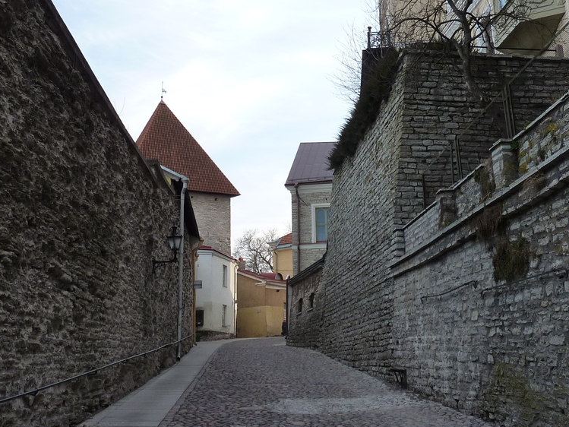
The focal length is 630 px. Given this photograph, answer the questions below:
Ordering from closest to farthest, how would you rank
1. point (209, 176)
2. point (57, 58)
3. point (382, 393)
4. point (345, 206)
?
point (57, 58) → point (382, 393) → point (345, 206) → point (209, 176)

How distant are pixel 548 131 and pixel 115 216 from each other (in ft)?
18.0

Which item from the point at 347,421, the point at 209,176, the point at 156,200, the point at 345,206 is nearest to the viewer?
the point at 347,421

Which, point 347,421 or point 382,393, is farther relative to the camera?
point 382,393

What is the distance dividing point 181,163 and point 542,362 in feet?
98.2

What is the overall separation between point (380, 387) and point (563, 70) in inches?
277

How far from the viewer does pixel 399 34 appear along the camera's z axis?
47.7ft

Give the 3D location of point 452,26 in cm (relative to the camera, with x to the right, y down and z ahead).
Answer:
(551, -612, 2014)

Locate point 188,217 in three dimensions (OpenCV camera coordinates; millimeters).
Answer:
(-2841, 111, 18689)

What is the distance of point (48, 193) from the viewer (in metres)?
5.80

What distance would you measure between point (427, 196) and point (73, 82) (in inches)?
264

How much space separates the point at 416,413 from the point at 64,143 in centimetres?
509

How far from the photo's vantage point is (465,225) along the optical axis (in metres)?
7.67

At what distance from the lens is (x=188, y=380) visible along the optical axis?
11.0 m

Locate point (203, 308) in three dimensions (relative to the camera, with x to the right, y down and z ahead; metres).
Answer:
(-3.81, 4.44, 29.80)

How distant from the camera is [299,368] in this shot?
13.2 m

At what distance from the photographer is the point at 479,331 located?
712cm

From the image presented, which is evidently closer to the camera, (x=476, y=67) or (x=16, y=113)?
(x=16, y=113)

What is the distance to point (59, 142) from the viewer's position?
20.1 ft

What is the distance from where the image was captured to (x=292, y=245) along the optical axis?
32428mm

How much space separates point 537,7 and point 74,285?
13251mm

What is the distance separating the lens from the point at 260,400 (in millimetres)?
8740

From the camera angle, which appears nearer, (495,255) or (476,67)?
(495,255)
